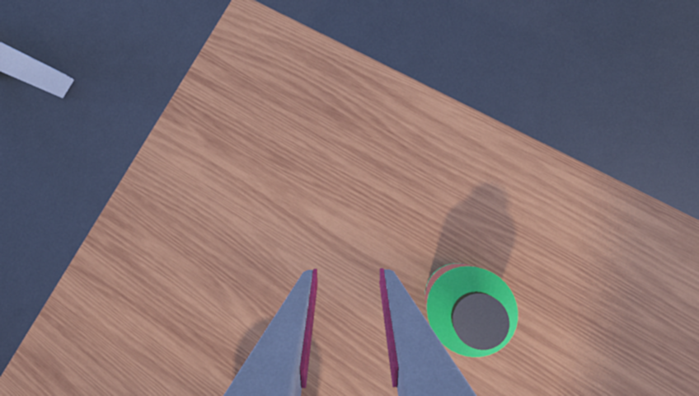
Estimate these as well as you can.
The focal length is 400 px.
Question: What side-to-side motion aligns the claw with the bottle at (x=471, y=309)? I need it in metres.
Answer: Around 0.068 m right.

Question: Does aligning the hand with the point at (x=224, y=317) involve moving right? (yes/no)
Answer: No.

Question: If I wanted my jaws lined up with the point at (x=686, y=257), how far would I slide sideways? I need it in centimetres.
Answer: Best guess: 26.9 cm right.

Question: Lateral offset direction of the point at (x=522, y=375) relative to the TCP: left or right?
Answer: From what I can see, right.

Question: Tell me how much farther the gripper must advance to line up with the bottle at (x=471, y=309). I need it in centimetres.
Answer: Still 7.8 cm.

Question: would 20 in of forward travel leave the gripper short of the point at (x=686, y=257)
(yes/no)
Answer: No.

